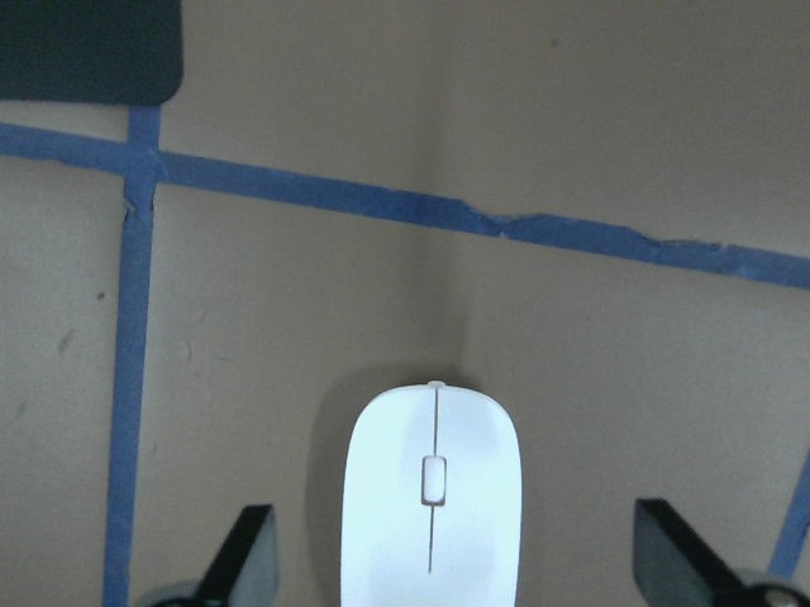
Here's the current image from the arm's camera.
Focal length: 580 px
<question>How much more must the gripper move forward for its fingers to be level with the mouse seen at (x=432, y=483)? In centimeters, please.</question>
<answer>2.3 cm</answer>
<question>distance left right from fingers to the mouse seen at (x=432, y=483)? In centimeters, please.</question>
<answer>0.5 cm to the left</answer>
